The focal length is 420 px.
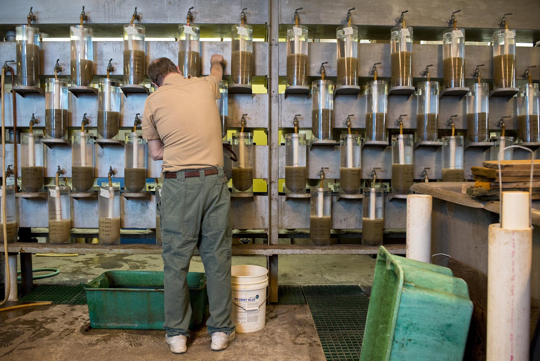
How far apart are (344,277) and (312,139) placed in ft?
5.00

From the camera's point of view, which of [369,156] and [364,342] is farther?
[369,156]

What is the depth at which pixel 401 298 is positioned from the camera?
138 cm

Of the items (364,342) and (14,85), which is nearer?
(364,342)

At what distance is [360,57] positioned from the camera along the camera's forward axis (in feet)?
11.6

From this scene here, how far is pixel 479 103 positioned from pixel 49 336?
3608 mm

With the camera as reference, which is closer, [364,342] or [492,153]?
[364,342]

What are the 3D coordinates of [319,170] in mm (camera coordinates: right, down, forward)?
(425, -88, 3569)

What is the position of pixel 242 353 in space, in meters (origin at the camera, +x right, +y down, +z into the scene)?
(-0.17, 1.03, 2.49)

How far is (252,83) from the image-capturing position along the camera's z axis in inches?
142

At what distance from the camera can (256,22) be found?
348 centimetres

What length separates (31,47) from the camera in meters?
3.41

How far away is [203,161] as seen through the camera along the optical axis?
2.49 meters

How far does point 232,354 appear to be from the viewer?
248cm

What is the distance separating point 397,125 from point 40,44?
3.10m

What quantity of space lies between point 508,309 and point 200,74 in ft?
9.39

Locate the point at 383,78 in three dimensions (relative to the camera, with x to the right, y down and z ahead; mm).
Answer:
(990, -891, 3652)

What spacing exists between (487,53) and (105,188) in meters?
3.40

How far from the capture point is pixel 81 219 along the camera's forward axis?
3.62 metres

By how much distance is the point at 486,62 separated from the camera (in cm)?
359

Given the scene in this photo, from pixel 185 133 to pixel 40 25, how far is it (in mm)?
2100
